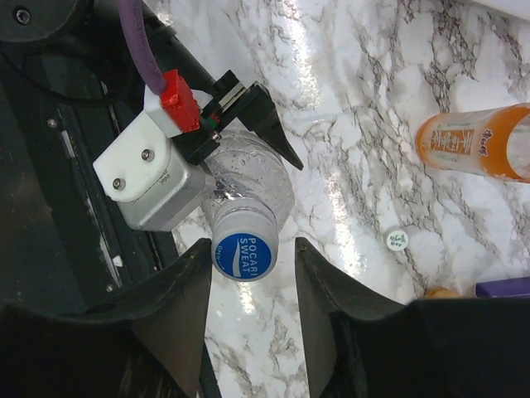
**Question:** How far must I push the gripper forward so the fingertips line up with the orange bottle at <472, 143>? In cm, please. Roughly is fine. Digits only.
**Answer:** 13

**Question:** How close are the fingertips to the blue cap at <244, 253>, distance-wise? In cm, please. Roughly is fine. Digits only.
**Answer:** 1

